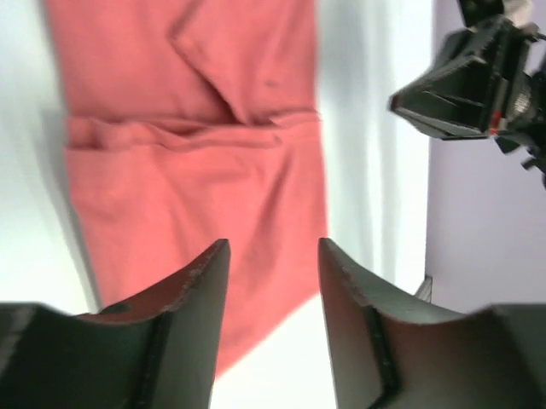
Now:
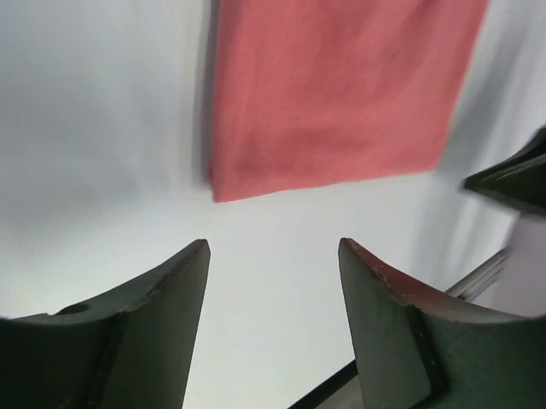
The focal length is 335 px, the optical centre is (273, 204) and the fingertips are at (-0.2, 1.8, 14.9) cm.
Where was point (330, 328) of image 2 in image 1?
out of view
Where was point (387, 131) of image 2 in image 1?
[270, 302]
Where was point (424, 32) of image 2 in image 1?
[275, 233]
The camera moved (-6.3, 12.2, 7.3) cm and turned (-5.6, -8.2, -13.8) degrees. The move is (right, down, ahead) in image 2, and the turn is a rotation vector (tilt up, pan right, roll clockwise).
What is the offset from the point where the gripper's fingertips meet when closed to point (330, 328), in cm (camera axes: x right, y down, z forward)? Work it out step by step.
In image 1: out of view, so can't triangulate
Estimated depth ≈ 33.2 cm
Right of the camera = (x − centre x) × depth / focal length = (330 − 273) × 33.2 / 335 = 5.6 cm
Down from the camera = (y − centre y) × depth / focal length = (328 − 204) × 33.2 / 335 = 12.3 cm
From the fingertips = (right, down, depth) − fingertips = (5.6, 12.3, 33.2) − (-0.2, 1.8, 14.9) = (5.8, 10.5, 18.3) cm
Between the fingers? no
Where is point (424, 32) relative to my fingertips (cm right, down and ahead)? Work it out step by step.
In image 1: (275, 233)
Lens distortion: small
With the camera's turn undone = (275, 233) rotated by (5.6, 8.2, 13.8) degrees = (320, 206)
Parallax in y = 206 − 32 = 174 px
Pixels from centre = 206 − 204 = 2 px
Depth = (focal length × move down − pixels from centre × move ahead) / parallax = (335 × 12.2 − 2 × 7.3) / 174 = (4087 − 14.6) / 174 = 4072.4 / 174 = 23.4 cm
Right of the camera ≈ 10.7 cm
Down from the camera ≈ -12.1 cm
From the fingertips = (right, down, depth) − fingertips = (10.7, -12.1, 23.4) − (-0.2, 1.8, 14.9) = (10.9, -13.9, 8.5) cm
Between the fingers? no
